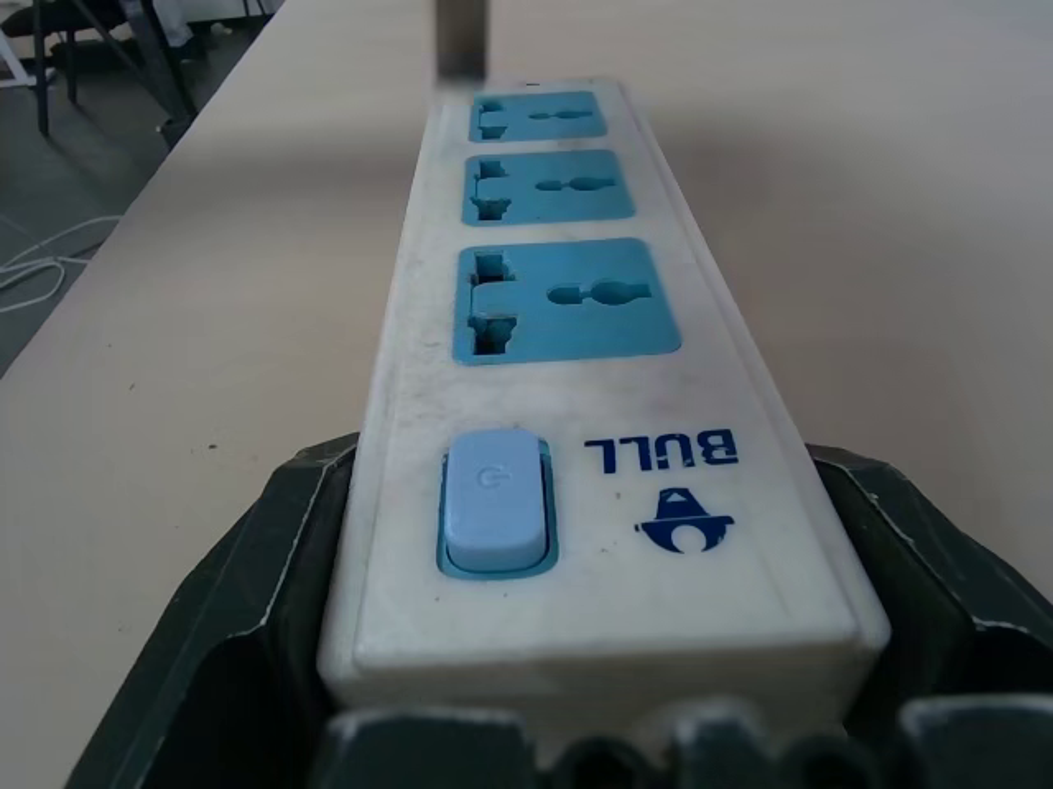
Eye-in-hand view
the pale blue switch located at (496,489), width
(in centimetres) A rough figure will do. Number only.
1

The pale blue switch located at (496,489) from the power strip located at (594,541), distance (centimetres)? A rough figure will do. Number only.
1

